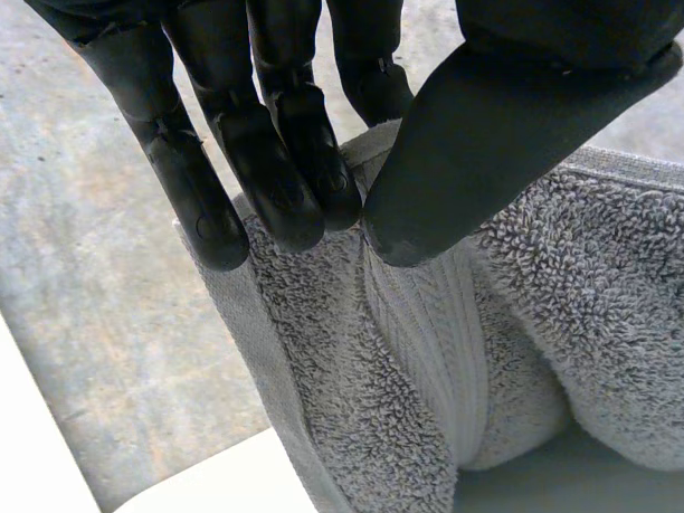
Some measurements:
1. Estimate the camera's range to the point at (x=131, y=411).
23.8 in
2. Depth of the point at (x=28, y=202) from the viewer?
22.9 in
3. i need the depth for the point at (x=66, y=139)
23.2 in
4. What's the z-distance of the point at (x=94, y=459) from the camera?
23.5 in
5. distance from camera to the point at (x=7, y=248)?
22.8 in
